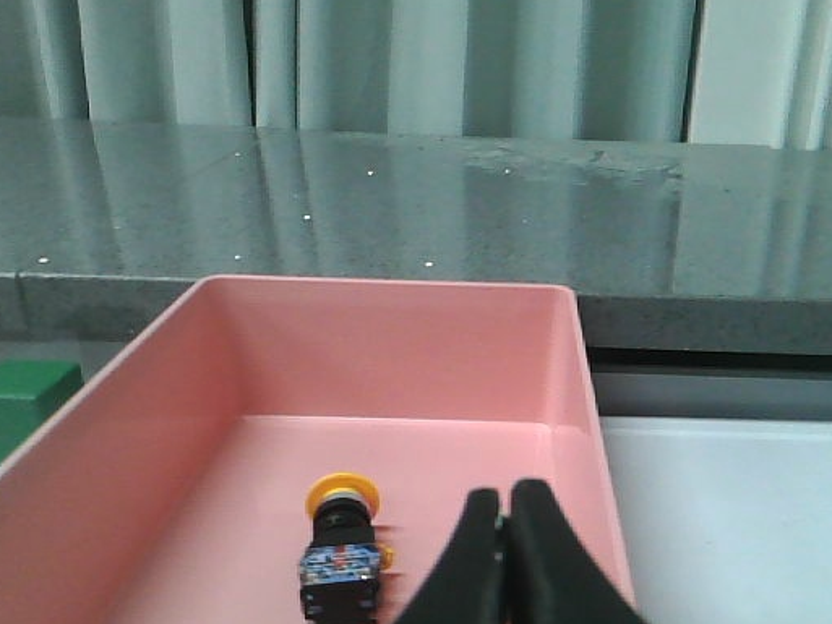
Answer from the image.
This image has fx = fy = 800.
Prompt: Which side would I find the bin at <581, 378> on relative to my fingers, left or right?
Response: right

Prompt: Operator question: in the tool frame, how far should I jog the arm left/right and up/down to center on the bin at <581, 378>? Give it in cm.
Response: right 3.6, down 9.8

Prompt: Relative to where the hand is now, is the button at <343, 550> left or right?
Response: left

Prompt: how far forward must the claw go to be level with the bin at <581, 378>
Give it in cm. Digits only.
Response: 27.7

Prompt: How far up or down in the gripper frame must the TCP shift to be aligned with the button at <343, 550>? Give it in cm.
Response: down 16.2

